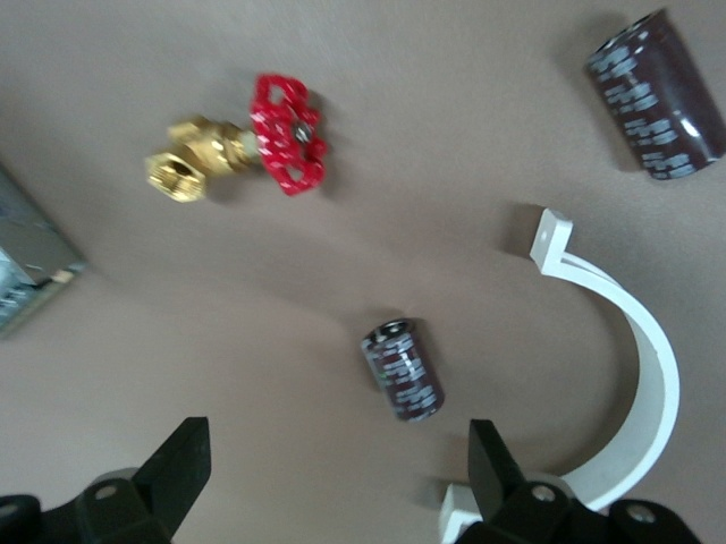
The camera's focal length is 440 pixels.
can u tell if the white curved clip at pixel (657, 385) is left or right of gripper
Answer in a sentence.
In this image, the white curved clip at pixel (657, 385) sits on the gripper's right.

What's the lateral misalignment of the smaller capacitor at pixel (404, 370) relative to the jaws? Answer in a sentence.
Seen from the wrist camera, the smaller capacitor at pixel (404, 370) is offset from the fingertips by 0.029m right.

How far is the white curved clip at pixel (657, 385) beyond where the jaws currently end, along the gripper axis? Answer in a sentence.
Depth-wise, along the approach, the white curved clip at pixel (657, 385) lies in front of the fingers by 0.053m.

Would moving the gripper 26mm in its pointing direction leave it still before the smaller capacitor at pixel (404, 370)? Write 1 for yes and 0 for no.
1

